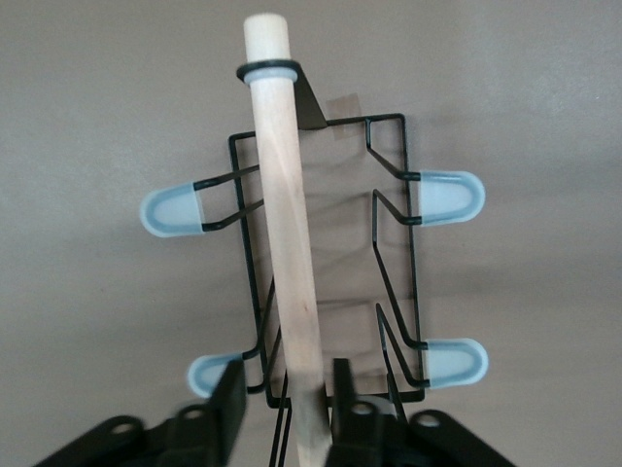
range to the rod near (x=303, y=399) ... 13 centimetres
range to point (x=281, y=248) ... 12 centimetres
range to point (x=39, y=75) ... 30 centimetres
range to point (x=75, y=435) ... 36 centimetres
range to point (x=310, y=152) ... 29 centimetres
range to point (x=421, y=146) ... 28 centimetres
